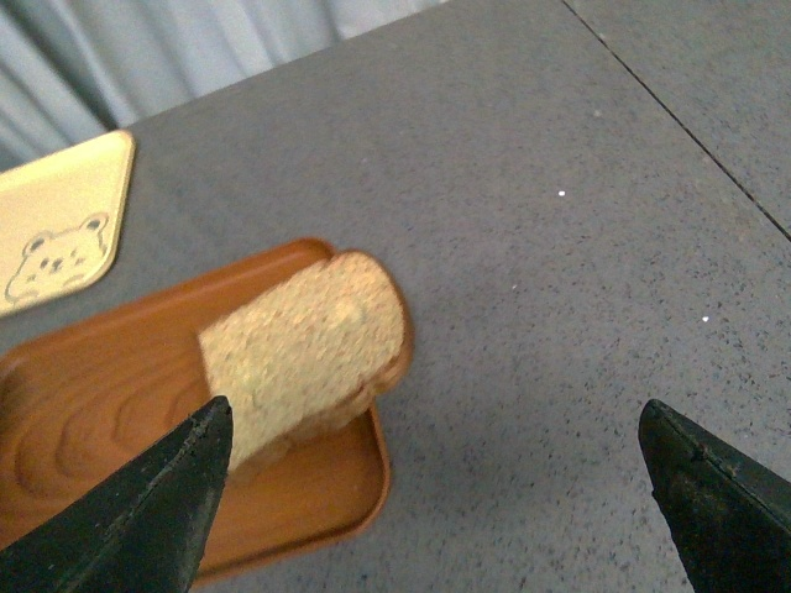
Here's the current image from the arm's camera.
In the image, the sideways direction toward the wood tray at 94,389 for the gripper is left.
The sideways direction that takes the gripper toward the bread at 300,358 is left.
